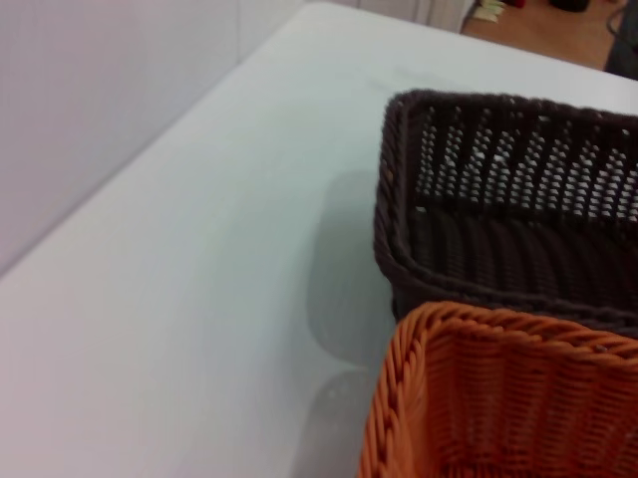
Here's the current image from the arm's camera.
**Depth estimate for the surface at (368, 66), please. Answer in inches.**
26.0 in

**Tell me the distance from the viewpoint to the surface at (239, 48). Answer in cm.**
63.6 cm

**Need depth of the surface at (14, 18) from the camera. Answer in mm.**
353 mm

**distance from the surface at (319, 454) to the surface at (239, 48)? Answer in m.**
0.445 m

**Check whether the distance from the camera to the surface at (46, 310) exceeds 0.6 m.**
no

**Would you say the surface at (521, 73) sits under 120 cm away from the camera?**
yes

